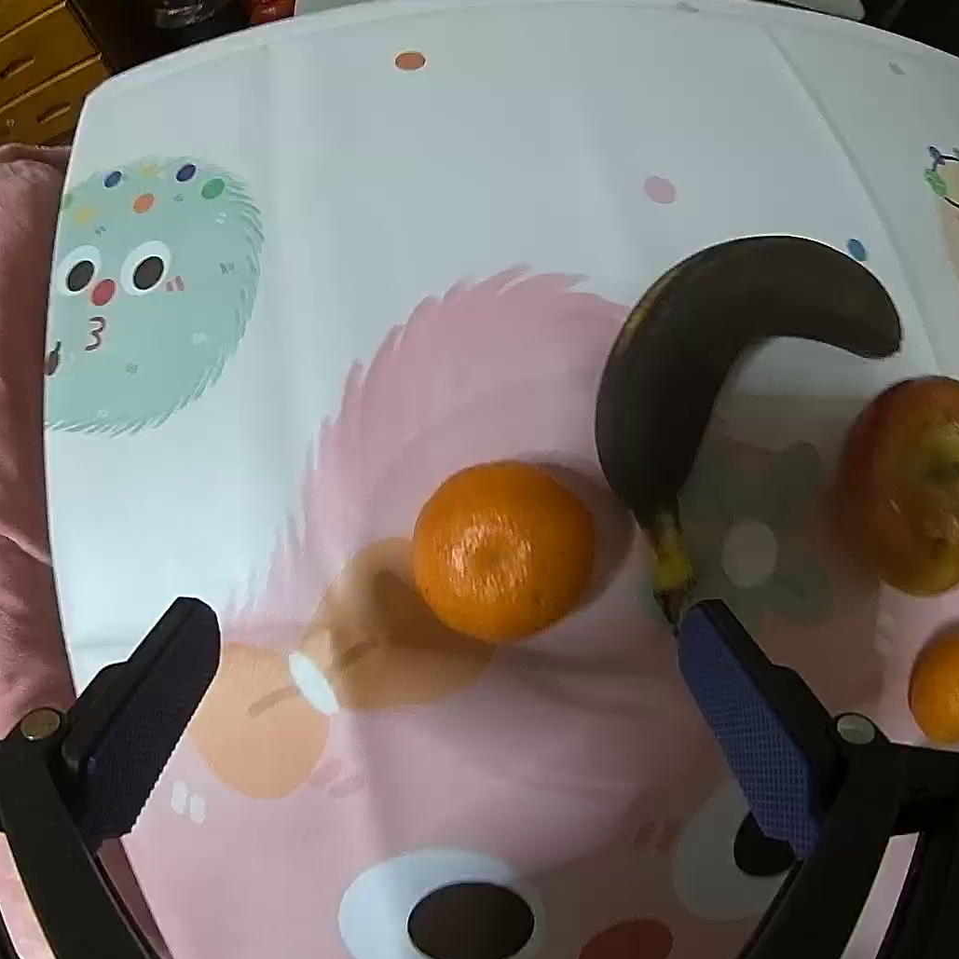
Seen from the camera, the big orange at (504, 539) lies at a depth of 5 in.
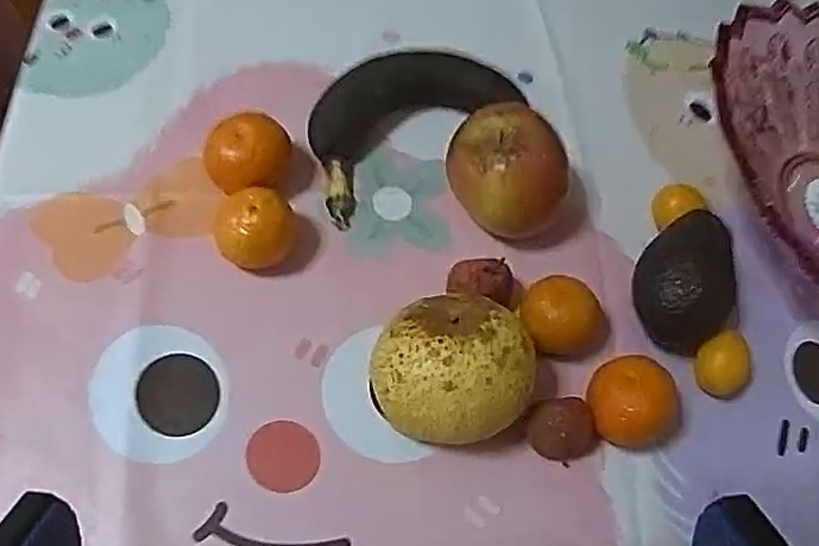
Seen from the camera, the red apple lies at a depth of 14 in.
